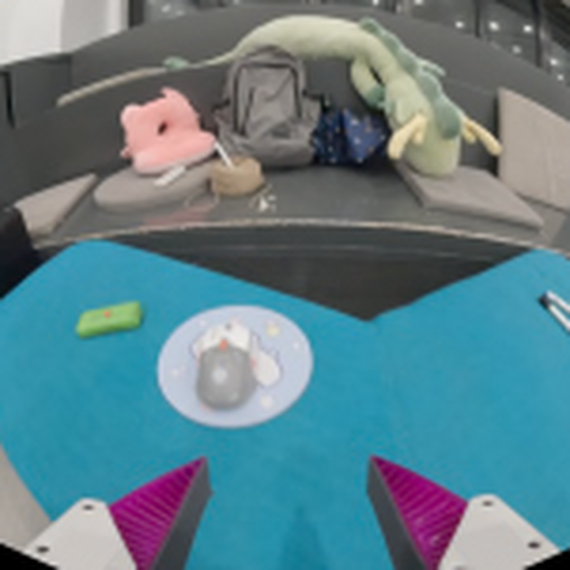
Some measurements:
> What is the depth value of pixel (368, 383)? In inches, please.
Around 15.1 inches.
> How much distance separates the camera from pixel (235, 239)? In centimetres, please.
Looks like 75.8 centimetres.
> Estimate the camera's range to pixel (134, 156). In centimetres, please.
99.9 centimetres or so.
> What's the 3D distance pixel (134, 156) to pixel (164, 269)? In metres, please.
approx 0.654 metres
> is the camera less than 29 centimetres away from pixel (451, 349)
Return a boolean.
False
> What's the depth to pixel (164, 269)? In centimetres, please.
That's 59.9 centimetres.
